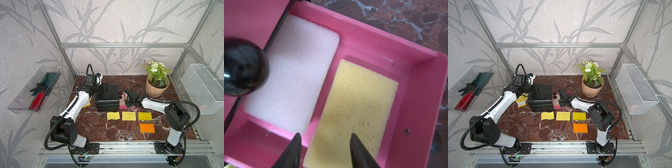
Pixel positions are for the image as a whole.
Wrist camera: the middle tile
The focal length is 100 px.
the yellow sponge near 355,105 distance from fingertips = 47 mm.
